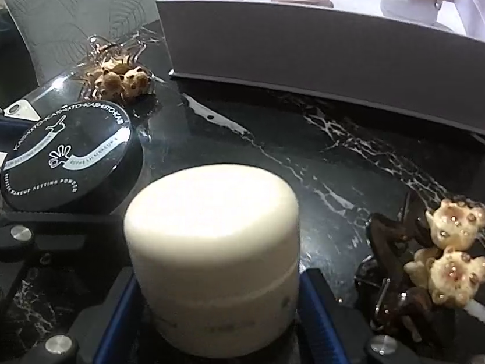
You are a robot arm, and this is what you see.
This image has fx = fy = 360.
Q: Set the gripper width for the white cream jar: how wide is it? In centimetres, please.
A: The white cream jar: about 5.0 cm.
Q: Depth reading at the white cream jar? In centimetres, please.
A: About 9.1 cm from the camera.
